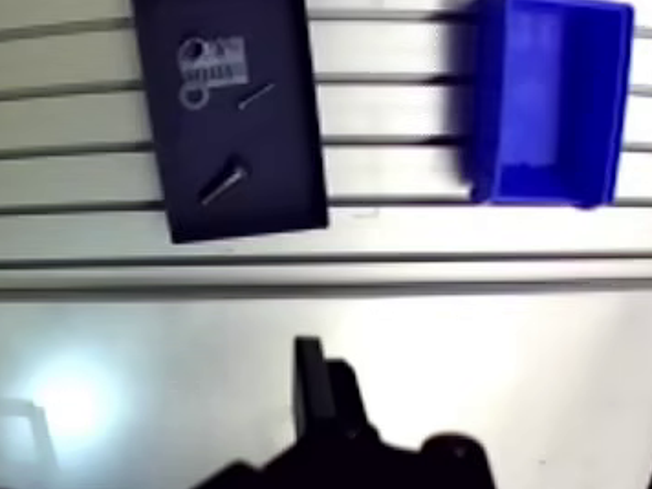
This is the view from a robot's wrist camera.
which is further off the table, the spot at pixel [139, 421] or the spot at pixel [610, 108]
The one that's higher is the spot at pixel [610, 108].
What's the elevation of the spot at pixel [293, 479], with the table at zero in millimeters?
The spot at pixel [293, 479] is 461 millimetres above the table.
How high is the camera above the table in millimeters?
The camera is 549 millimetres above the table.
